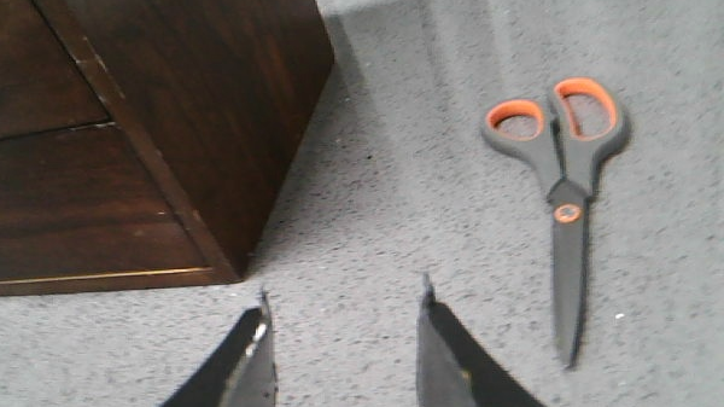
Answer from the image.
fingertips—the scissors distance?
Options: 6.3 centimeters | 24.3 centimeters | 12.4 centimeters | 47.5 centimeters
24.3 centimeters
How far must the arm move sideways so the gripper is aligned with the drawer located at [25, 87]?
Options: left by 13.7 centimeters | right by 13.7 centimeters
left by 13.7 centimeters
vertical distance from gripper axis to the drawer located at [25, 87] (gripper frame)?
Up by 2.0 centimeters
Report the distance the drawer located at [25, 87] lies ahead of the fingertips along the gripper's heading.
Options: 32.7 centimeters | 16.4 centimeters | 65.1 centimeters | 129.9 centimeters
16.4 centimeters
